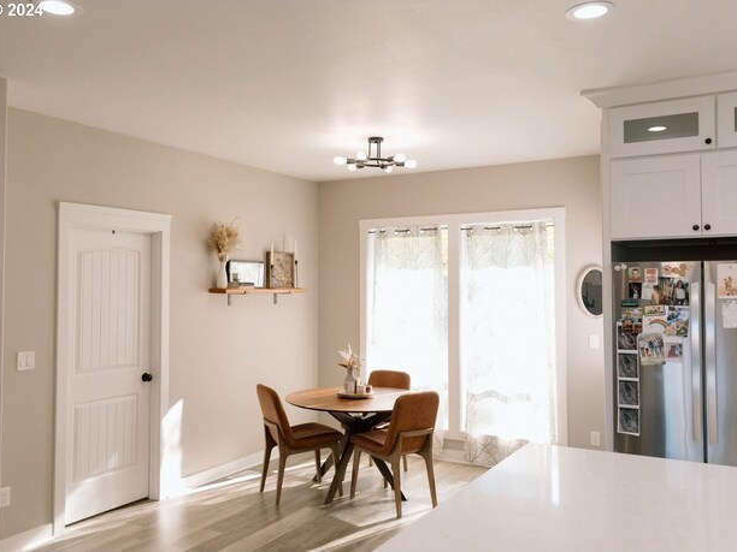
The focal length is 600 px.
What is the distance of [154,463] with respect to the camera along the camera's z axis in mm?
4624

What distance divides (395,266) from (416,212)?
577mm

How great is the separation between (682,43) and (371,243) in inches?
148

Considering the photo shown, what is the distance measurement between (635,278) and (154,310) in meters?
3.44

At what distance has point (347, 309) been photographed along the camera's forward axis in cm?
626

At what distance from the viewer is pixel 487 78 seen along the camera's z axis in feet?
10.6

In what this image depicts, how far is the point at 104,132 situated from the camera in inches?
168

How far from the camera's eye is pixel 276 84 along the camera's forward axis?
3314mm

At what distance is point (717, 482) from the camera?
189 centimetres

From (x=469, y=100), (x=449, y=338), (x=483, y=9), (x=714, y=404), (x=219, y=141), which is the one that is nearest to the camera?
(x=483, y=9)

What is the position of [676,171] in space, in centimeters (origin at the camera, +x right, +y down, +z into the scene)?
(168, -57, 324)

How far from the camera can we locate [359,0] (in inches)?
91.7

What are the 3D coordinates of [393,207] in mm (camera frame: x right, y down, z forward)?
(250, -692, 6014)

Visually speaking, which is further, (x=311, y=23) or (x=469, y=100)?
(x=469, y=100)

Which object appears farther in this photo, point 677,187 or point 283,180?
point 283,180

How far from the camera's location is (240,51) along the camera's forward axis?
284 cm

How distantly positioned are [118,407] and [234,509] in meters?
1.14

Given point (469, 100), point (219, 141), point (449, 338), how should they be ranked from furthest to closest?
1. point (449, 338)
2. point (219, 141)
3. point (469, 100)

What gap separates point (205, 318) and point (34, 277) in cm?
148

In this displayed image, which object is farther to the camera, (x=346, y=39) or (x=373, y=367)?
(x=373, y=367)

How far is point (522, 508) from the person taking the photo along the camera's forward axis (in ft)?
5.51

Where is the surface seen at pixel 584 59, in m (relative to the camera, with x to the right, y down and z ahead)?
(1.07, -1.07, 2.94)

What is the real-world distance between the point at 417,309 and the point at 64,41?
3906mm
